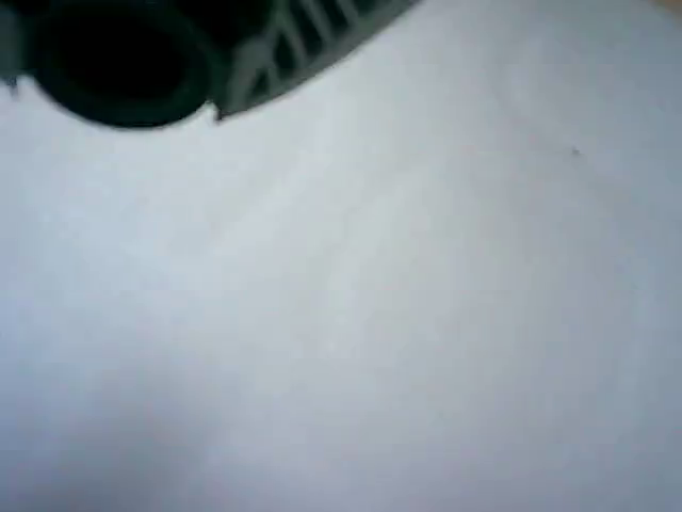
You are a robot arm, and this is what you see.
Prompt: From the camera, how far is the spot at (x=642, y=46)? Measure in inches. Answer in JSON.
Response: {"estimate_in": 5.7}

